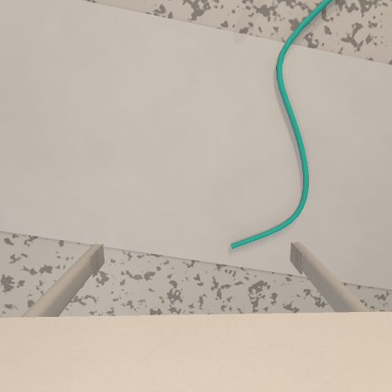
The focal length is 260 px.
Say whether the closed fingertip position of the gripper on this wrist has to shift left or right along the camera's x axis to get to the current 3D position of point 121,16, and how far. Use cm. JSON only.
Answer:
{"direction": "left", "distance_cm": 6.9}

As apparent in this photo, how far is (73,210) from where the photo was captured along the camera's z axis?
28.3 centimetres

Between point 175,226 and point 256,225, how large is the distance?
0.290 ft

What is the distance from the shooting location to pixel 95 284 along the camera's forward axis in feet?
0.997

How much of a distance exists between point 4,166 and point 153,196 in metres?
0.153

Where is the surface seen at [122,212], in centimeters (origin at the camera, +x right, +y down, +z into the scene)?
(-7.8, 1.8, 28.3)

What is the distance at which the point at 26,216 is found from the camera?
0.284 m

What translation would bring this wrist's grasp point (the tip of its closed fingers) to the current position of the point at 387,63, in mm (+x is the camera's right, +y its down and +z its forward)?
(185, -158, 110)

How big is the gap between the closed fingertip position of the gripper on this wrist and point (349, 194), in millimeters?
218

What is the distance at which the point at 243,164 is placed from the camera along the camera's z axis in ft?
0.893

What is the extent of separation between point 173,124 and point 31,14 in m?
0.158

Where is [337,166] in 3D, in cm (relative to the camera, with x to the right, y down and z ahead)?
(14.9, -3.0, 27.3)

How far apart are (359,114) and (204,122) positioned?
0.156 metres

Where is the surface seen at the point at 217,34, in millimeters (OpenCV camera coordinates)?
(20, -151, 245)

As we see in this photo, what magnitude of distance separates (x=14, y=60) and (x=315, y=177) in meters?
0.316

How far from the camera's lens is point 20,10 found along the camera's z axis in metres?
0.241

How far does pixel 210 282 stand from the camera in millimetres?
304

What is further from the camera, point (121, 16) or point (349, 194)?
point (349, 194)

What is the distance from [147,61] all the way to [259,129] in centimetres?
12.7

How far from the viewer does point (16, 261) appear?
29.7 centimetres

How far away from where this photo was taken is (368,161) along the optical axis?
27.2 cm

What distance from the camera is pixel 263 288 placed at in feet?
1.004
